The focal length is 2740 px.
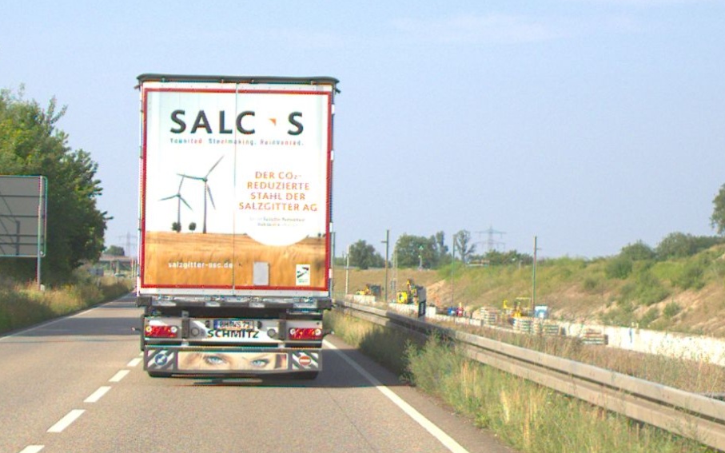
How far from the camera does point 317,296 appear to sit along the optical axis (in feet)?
115

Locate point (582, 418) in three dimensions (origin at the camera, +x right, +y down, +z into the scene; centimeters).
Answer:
(180, 156, 2250)

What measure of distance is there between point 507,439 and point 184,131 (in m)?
10.2

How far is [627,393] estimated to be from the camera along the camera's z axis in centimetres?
2224

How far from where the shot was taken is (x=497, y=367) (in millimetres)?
34024

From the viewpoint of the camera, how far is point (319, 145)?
34964 mm

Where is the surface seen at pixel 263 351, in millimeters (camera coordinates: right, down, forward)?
(-1502, 1880, 41332)

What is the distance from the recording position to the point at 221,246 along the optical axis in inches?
1369

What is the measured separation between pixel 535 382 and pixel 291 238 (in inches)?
246

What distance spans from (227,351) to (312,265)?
667cm

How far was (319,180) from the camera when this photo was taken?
115ft

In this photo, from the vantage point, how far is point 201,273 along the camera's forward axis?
115 ft

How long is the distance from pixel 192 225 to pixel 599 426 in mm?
14478

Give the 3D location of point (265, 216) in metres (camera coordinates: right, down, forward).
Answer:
(-1.24, -0.13, 34.90)

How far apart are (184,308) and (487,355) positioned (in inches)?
159

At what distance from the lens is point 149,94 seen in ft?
114

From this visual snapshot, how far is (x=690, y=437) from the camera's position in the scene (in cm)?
1821
